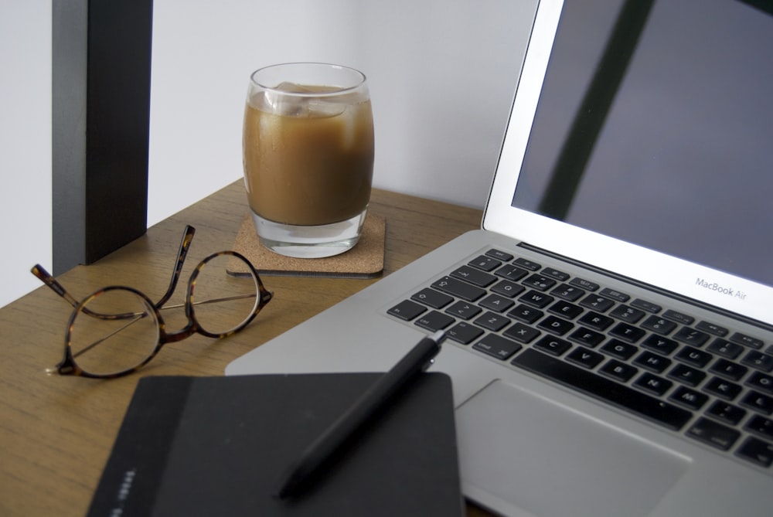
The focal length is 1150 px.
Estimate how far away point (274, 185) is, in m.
0.660
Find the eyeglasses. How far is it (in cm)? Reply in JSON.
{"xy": [141, 321], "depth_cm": 61.5}
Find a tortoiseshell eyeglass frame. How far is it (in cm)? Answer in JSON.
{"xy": [163, 334], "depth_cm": 58.3}
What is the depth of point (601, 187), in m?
0.648
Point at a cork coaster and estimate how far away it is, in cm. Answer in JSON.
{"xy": [318, 267], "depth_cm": 67.2}
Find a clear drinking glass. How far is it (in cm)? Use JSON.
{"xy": [308, 157], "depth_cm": 65.0}
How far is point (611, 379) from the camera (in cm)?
56.3
